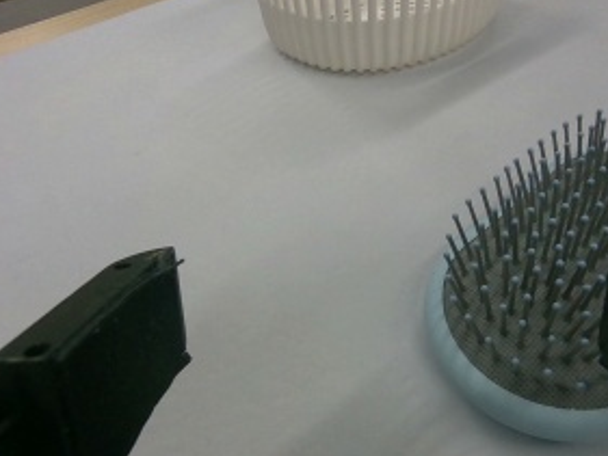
> Is the spot at pixel (535, 106) less than 9 centimeters from the camera? (yes/no)
no
> Give me the range from the camera to the spot at pixel (403, 273). Report lengths in centimetres. Roughly is fine. Number only.
16
> Need the camera-distance difference: the spot at pixel (63, 50) minus the spot at pixel (271, 111). Report lengths in centimetres. Roughly is fine. Number only.
8
> Under 15 centimeters from the camera, the spot at pixel (505, 20)? (yes/no)
no
> What's the range from the camera to the spot at pixel (197, 370)? Report lengths in centimetres. Roughly is fine. Number only.
15
> is the spot at pixel (202, 20) further away than 22 centimeters from cam
(yes/no)
yes
